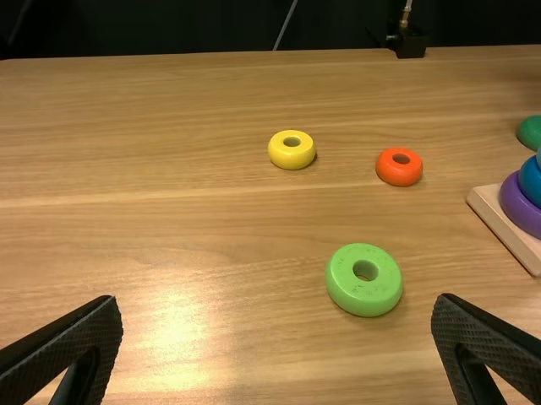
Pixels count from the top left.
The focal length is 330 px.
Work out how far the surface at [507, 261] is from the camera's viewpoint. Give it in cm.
25.4 cm

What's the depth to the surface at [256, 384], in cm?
19.1 cm

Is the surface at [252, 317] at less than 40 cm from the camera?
yes

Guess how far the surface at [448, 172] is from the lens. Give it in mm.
331 mm

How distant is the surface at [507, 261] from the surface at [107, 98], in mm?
486 mm

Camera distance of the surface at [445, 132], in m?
0.384 m

